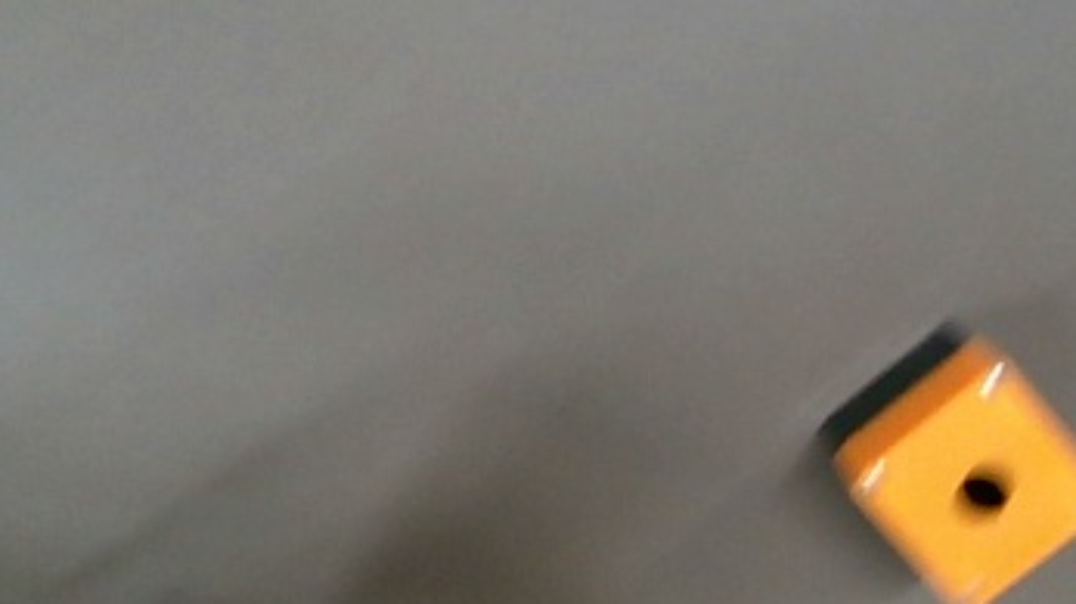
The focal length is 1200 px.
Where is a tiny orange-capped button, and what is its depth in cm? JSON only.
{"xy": [953, 453], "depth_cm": 46.6}
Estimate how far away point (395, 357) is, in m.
0.515
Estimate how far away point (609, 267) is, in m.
0.510
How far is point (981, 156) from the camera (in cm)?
50.4
